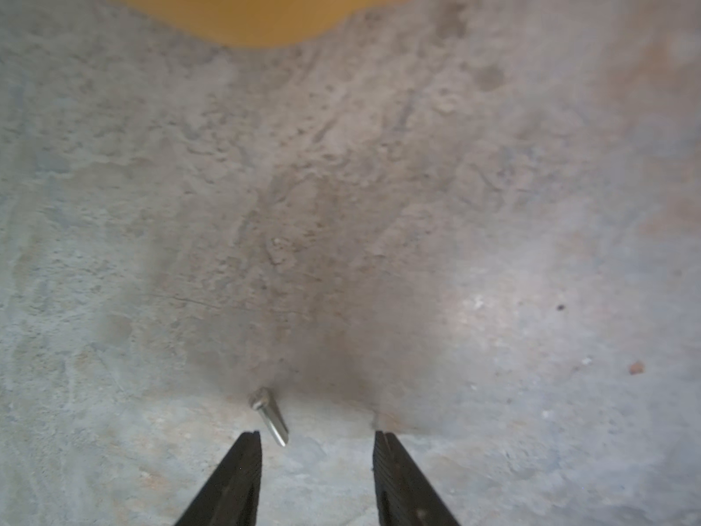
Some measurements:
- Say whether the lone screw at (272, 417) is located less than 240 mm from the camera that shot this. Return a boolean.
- true
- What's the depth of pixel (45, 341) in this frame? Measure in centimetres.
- 10.1 cm.
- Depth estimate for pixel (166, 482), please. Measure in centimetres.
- I'd estimate 12.1 cm.
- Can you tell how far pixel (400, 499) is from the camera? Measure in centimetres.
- Looks like 6.5 cm.
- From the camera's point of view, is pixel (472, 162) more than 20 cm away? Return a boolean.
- false
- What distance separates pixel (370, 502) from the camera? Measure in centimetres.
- About 11.2 cm from the camera.
